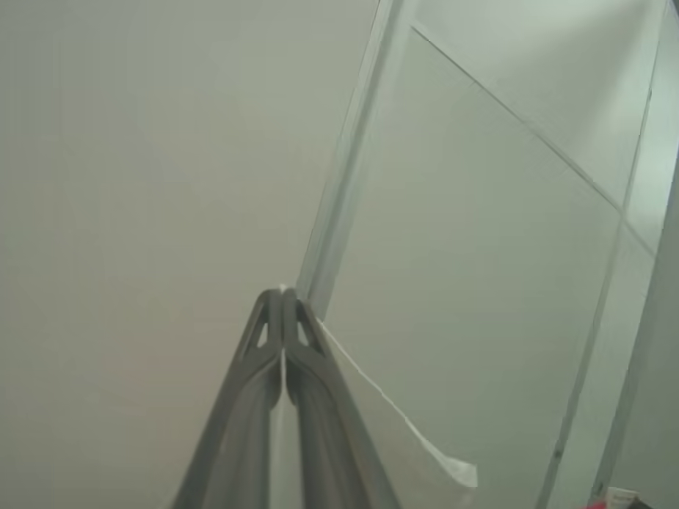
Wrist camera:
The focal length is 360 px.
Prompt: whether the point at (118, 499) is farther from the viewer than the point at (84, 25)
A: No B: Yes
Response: B

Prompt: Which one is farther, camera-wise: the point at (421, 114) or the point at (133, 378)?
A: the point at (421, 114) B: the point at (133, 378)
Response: A

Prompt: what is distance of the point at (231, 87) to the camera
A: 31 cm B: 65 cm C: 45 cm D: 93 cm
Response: C

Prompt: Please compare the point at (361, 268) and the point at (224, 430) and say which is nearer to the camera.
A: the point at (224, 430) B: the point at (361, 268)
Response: A

